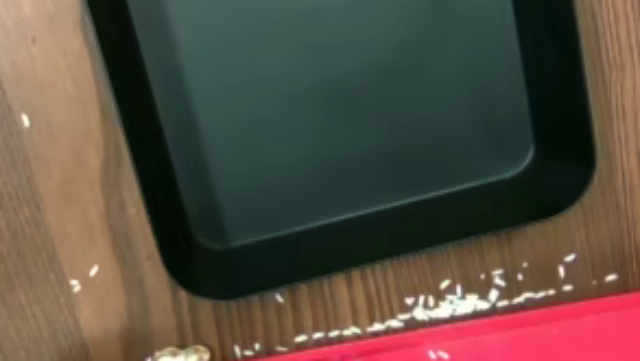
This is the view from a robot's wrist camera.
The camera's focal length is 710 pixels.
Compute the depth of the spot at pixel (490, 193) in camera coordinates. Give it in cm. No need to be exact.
34
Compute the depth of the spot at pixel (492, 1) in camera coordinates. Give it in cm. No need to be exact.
32
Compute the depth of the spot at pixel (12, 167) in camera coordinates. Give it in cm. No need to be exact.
32
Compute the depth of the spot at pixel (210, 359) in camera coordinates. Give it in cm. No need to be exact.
34
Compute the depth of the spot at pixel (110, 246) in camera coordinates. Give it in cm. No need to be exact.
33
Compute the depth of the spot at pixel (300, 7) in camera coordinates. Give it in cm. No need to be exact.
31
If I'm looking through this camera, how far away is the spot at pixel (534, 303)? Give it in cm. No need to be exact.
36
